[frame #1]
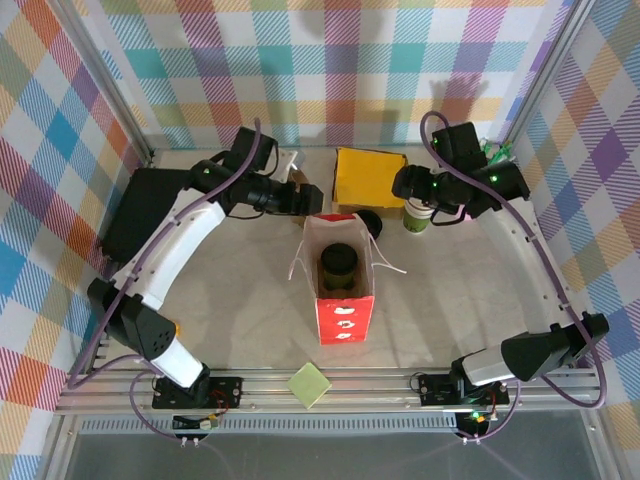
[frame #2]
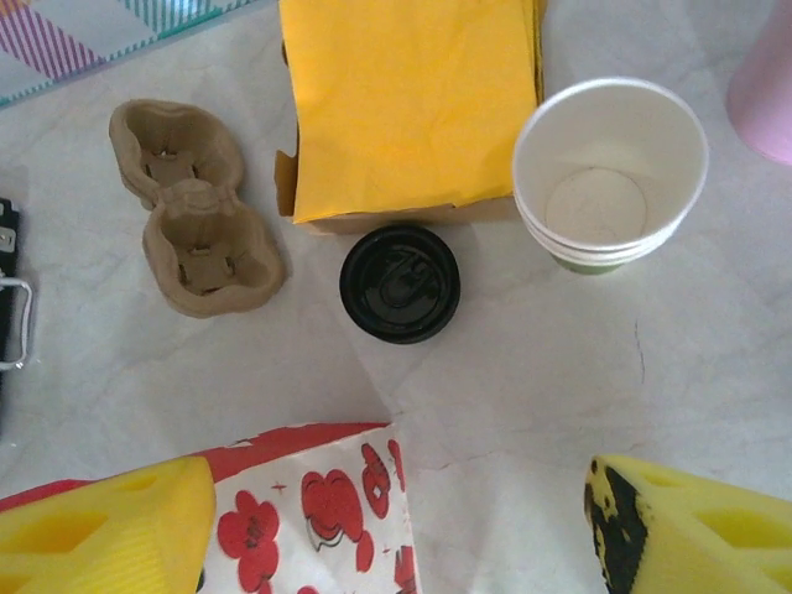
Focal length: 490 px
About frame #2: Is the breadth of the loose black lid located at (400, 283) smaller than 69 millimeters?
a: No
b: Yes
a
